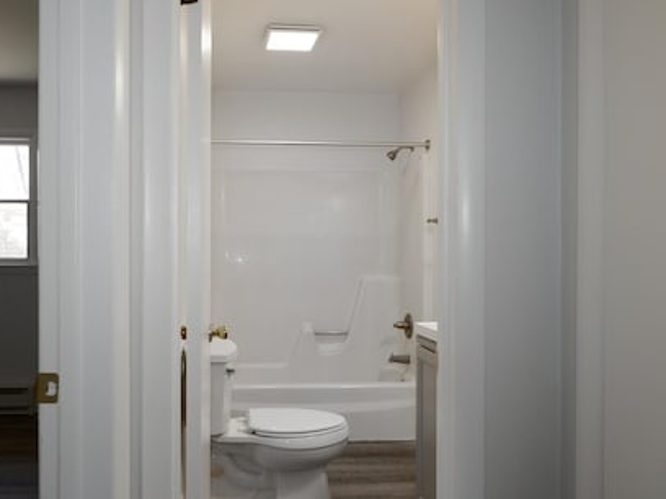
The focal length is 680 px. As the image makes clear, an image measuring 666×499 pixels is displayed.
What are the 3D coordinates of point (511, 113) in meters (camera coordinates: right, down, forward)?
(0.38, -0.30, 1.54)

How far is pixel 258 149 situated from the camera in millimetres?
4904

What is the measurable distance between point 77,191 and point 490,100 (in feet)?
2.94

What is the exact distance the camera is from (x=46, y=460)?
122cm

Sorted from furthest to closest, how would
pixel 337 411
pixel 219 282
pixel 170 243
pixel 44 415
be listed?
pixel 219 282
pixel 337 411
pixel 170 243
pixel 44 415

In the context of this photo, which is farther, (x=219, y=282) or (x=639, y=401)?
(x=219, y=282)

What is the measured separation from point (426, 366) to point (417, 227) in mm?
2207

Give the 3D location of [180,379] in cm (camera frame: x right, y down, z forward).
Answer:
(-36, 30, 154)

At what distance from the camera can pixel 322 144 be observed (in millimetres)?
4336

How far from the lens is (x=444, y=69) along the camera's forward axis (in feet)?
5.15

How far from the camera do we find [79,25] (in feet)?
4.13

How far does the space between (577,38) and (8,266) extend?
472cm

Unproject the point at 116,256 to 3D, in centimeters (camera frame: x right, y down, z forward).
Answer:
(-42, 1, 129)

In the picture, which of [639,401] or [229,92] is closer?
[639,401]

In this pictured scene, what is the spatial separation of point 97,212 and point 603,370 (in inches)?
41.6

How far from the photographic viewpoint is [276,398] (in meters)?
4.01

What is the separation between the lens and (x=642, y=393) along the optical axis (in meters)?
1.30

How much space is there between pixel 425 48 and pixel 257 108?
54.2 inches

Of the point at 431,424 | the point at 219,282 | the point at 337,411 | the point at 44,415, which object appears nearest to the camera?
the point at 44,415

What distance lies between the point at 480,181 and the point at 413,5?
7.44 ft

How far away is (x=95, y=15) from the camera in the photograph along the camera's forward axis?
4.20 ft

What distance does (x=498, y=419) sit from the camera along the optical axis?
1.50 metres
